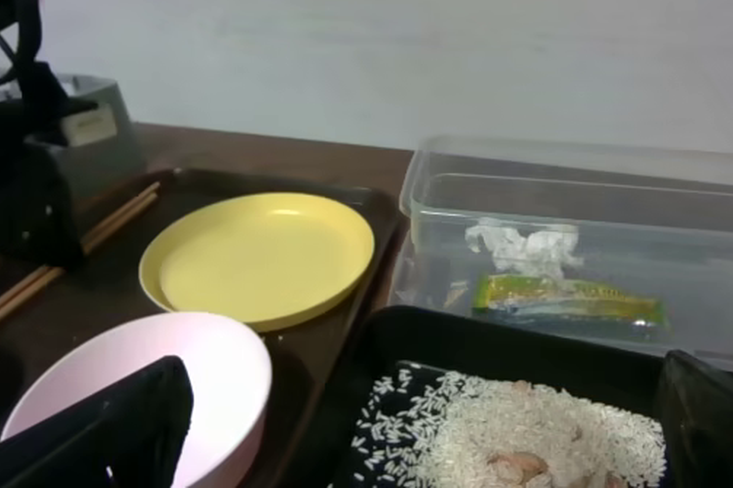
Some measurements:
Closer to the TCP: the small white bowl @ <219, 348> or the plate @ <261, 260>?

The small white bowl

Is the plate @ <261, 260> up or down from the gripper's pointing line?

Down

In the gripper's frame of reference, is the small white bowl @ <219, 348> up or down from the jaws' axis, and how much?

Down by 10.6 cm

